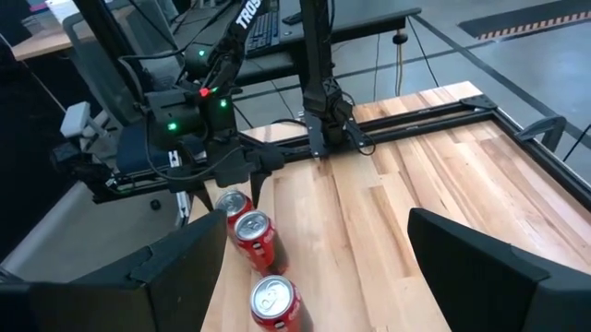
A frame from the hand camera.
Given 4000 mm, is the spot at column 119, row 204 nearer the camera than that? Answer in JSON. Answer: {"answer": true}
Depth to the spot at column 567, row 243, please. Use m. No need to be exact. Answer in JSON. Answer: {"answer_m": 0.46}
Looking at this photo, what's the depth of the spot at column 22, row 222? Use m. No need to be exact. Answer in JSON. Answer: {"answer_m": 2.06}
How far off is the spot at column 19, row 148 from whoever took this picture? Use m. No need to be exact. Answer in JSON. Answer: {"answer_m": 2.12}
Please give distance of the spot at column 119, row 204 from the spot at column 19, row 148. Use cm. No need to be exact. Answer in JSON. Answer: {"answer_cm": 83}
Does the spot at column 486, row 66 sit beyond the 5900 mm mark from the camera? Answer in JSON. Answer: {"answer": false}
